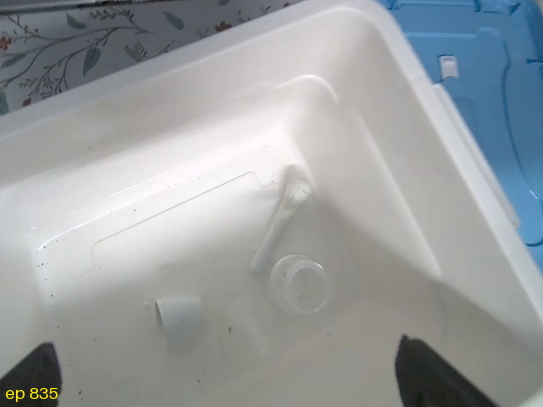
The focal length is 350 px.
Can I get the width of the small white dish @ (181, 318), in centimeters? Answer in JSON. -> {"value_cm": 4.1}
